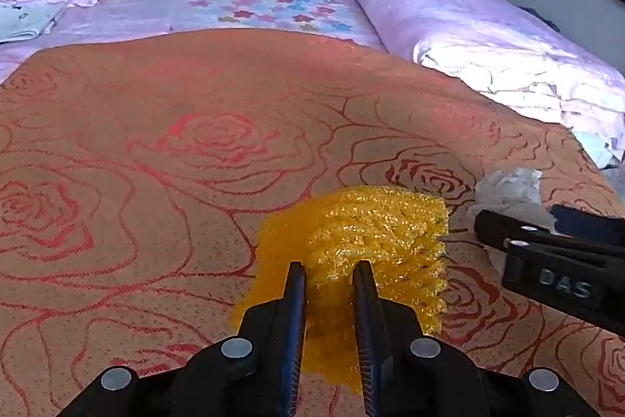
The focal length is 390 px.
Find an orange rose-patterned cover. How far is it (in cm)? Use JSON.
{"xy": [82, 232], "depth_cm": 16.9}
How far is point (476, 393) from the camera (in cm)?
6.0
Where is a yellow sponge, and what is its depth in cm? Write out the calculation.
Position in the image: (396, 229)
Edges: (322, 373), (376, 186)
Apparent span = √((376 - 322)² + (373 - 186)²) = 195 px
Real span ≈ 6.3 cm
Depth = focal length × real span / apparent span = 390 × 6.3 / 195 = 12.6 cm
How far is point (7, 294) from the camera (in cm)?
13.1
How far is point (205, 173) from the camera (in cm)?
22.1
